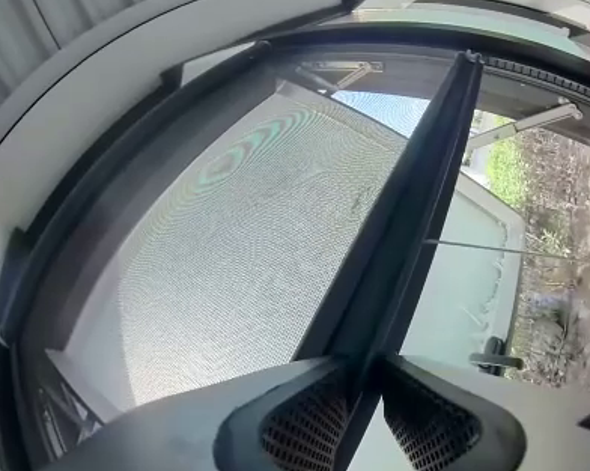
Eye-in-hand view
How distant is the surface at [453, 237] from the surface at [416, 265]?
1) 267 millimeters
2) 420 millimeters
2)
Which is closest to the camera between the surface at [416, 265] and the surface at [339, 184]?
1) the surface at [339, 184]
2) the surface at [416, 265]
2)
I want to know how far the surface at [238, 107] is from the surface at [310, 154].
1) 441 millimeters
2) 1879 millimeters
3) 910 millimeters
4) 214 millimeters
4)
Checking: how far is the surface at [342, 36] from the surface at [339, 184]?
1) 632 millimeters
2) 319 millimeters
2)
